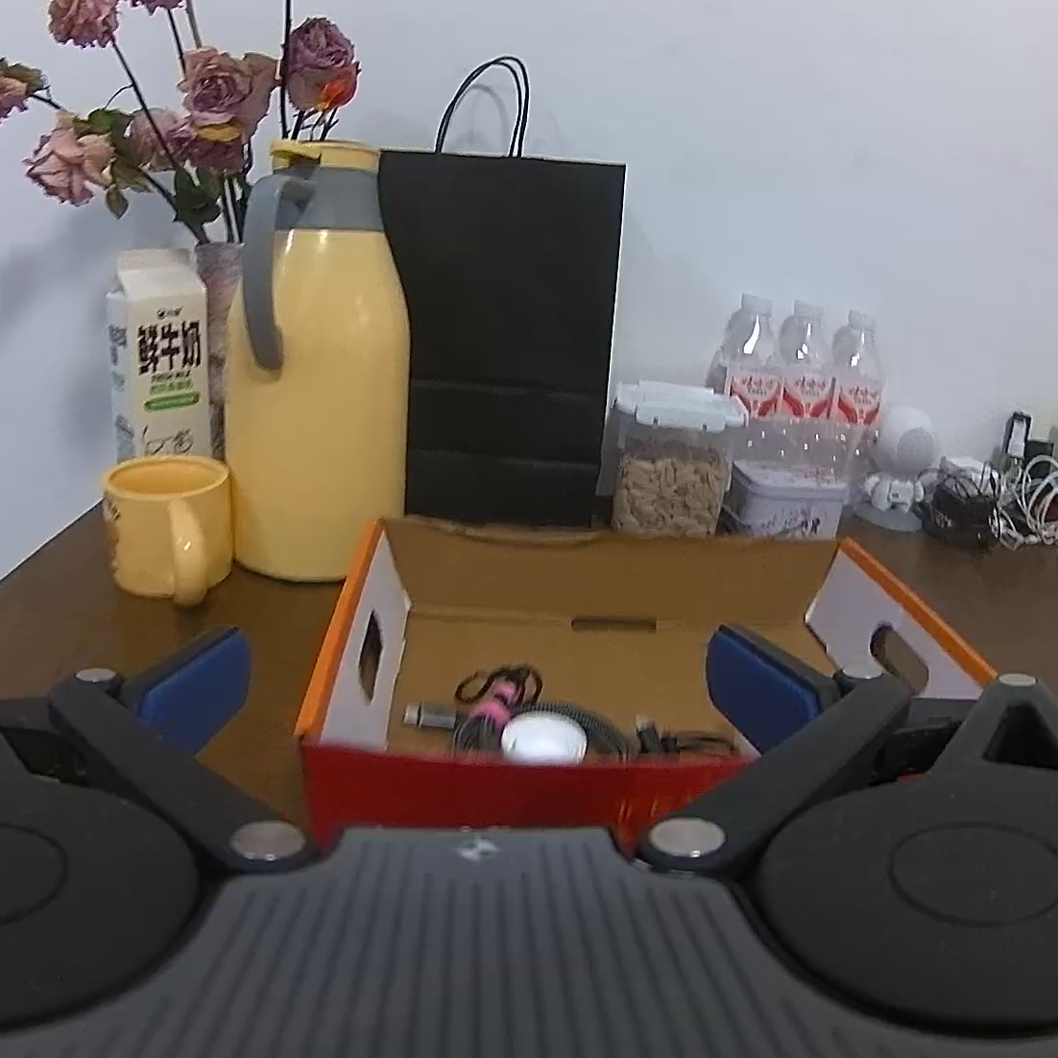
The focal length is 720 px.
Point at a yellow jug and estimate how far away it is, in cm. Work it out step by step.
Pixel: (316, 407)
Opposite edges: (226, 359), (408, 364)
Span in pixels = √((408 − 226)² + (364 − 359)²) = 182 px
Real span ≈ 13.1 cm
Distance from the camera = focal length × real span / span in pixels = 720 × 13.1 / 182 = 51.8 cm
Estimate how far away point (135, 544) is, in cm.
44.6
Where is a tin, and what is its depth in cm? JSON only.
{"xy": [785, 498], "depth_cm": 61.5}
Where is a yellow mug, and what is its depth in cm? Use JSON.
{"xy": [170, 525], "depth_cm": 42.6}
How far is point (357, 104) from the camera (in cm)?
64.9
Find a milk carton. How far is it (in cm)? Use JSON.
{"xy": [156, 361], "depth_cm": 54.4}
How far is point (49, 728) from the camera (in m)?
0.080
